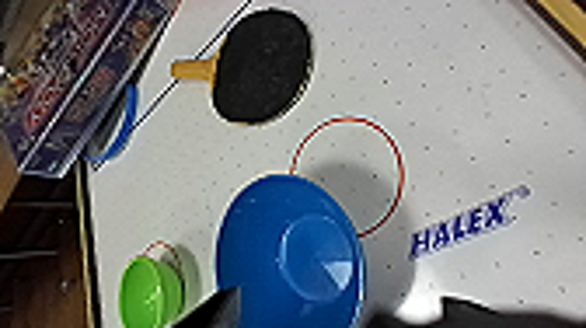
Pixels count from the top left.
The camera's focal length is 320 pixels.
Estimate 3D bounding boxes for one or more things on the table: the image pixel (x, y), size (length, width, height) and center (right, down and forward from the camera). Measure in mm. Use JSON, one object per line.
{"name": "black ping pong paddle", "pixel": [263, 64], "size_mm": [226, 137, 20], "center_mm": [-73, -111, 411]}

